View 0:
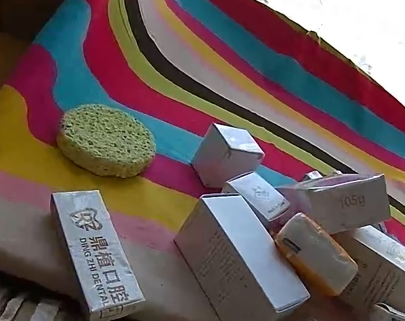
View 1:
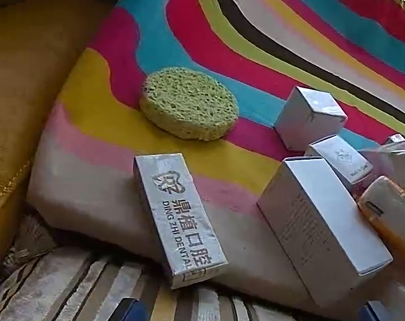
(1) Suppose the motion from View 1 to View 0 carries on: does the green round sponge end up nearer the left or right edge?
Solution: left
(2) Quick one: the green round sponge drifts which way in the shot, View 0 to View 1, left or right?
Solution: right
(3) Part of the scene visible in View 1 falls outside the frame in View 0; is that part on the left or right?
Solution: left
